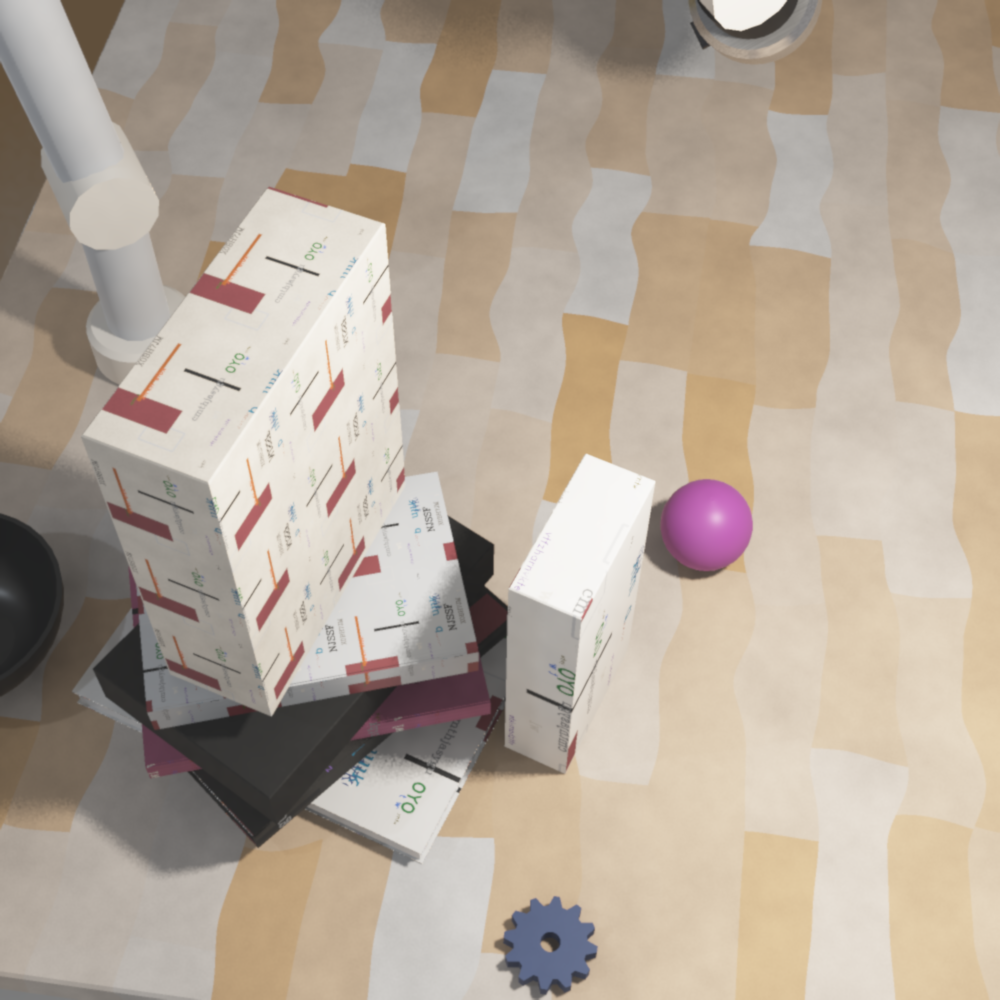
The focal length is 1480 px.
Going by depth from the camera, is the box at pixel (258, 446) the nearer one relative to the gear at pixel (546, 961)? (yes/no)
yes
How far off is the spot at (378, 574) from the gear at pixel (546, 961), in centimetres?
22.4 cm
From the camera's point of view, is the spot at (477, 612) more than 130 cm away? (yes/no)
no
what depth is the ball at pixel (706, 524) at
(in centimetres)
88.6 cm
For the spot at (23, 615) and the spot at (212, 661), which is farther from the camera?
the spot at (23, 615)
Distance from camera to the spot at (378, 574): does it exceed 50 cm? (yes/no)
yes
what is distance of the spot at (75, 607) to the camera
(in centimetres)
91.1 cm
